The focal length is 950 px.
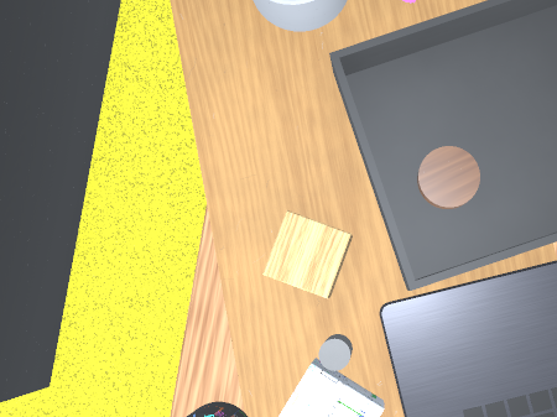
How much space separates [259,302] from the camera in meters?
0.827

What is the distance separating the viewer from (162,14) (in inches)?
65.47

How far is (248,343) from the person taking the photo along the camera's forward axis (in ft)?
2.707

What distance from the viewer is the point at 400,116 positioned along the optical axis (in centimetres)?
82.4

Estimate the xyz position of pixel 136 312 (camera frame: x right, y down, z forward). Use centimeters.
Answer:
(-23.6, 17.4, 162.8)

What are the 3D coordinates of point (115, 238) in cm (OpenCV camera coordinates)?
(-27.4, 5.0, 164.1)

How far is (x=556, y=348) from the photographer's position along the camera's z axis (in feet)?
2.581

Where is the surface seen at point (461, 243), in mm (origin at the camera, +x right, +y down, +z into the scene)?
(156, 30, 810)

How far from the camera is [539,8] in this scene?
0.807 metres

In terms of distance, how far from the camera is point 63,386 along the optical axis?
1630mm

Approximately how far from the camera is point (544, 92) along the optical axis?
0.813 metres

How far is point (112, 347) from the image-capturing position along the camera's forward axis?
162.7 centimetres
